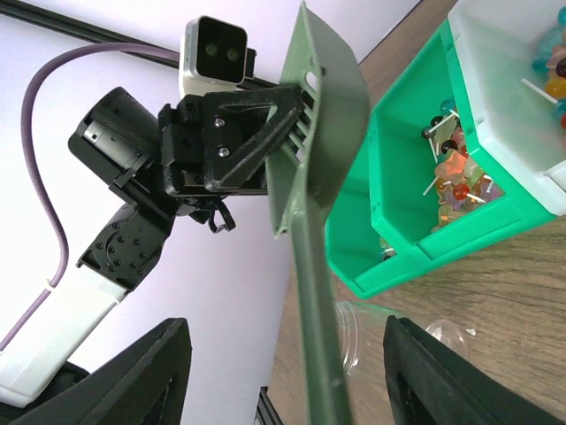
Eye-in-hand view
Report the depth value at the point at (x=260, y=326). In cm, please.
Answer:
83.9 cm from the camera.
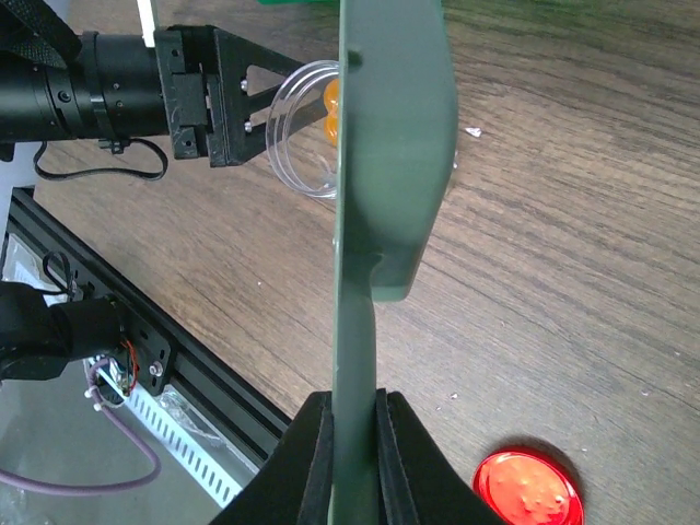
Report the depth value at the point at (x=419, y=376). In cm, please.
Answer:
30.6 cm from the camera.
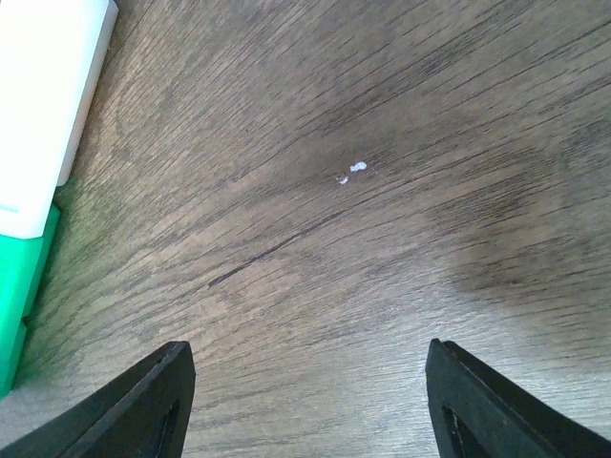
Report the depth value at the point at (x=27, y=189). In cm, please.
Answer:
16.2 cm from the camera.
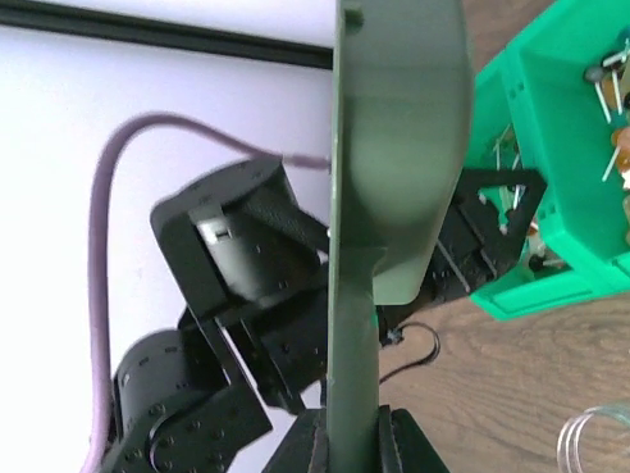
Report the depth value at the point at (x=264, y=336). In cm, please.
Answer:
25.4 cm from the camera.
